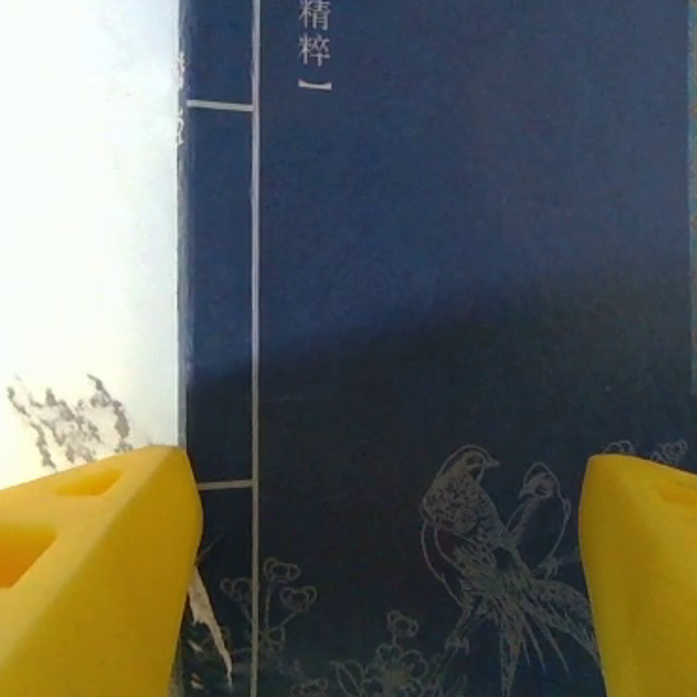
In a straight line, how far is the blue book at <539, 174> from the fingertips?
5.2 cm
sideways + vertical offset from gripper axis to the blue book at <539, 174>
2.3 cm to the right, 2.9 cm up
